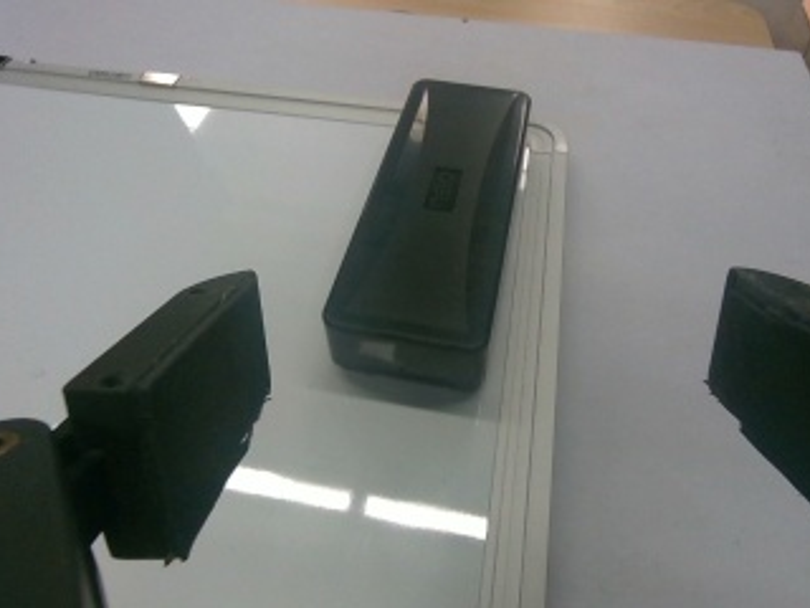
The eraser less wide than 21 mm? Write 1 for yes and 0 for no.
0

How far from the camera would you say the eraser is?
181 mm

